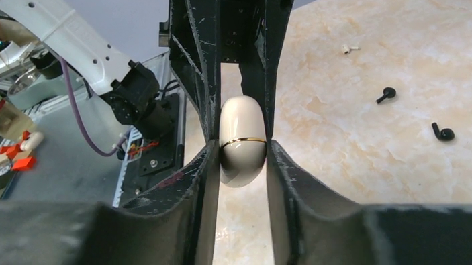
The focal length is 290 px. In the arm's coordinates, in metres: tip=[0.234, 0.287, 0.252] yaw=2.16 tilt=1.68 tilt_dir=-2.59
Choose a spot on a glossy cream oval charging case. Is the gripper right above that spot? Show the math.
Glossy cream oval charging case: pixel (242, 131)
Where the gripper would land: (244, 145)
Gap right in the picture ≈ 0.005 m
Gap up in the picture ≈ -0.002 m
Picture right, in the arm's axes = (cos(yaw), sin(yaw)) = (cos(2.16), sin(2.16)) = (-0.556, 0.831)
Picture up, in the arm's axes = (-sin(yaw), cos(yaw)) = (-0.831, -0.556)
Move = gap right × picture right + gap up × picture up = 0.005 × (-0.556, 0.831) + (-0.002) × (-0.831, -0.556) = (-0.001, 0.005) m
Goal = tip + move = (0.234, 0.287) + (-0.001, 0.005) = (0.233, 0.292) m
Length of the move = √((-0.001)² + 0.005²) = 0.005 m
Lined up (within 0.02 m)? 0.005 < 0.02, so yes
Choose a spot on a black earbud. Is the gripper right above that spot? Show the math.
Black earbud: pixel (444, 134)
Where the gripper would land: (244, 145)
Gap right in the picture ≈ 0.177 m
Gap up in the picture ≈ 0.138 m
Picture right, in the arm's axes = (cos(yaw), sin(yaw)) = (cos(2.16), sin(2.16)) = (-0.556, 0.831)
Picture up, in the arm's axes = (-sin(yaw), cos(yaw)) = (-0.831, -0.556)
Move = gap right × picture right + gap up × picture up = 0.177 × (-0.556, 0.831) + 0.138 × (-0.831, -0.556) = (-0.213, 0.070) m
Goal = tip + move = (0.234, 0.287) + (-0.213, 0.070) = (0.021, 0.357) m
Length of the move = √((-0.213)² + 0.070²) = 0.224 m
Lined up (within 0.02 m)? 0.224 ≥ 0.02, so no
